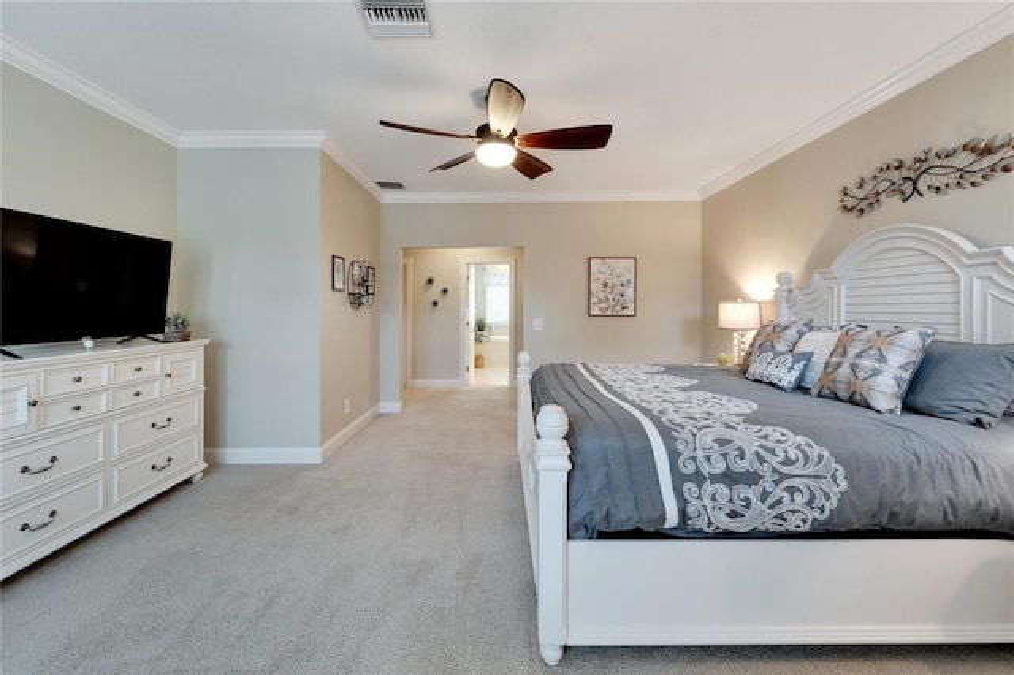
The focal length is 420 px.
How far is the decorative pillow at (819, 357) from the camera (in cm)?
223.9
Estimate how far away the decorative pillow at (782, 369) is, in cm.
228.6
